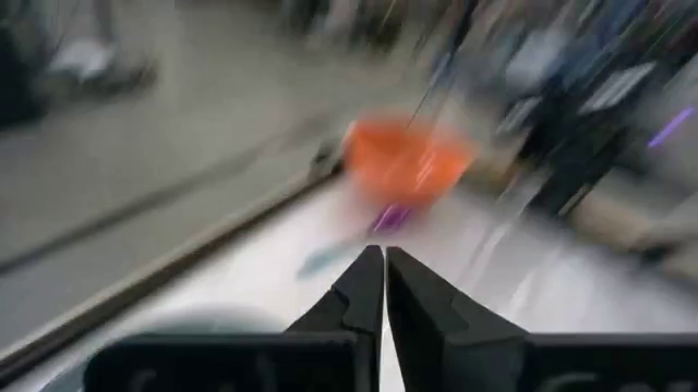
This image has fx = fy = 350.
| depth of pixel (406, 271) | 3 inches |
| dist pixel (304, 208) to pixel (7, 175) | 80 inches |
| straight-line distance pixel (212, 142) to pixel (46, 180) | 33 inches |
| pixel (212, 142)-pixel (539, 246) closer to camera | pixel (539, 246) |
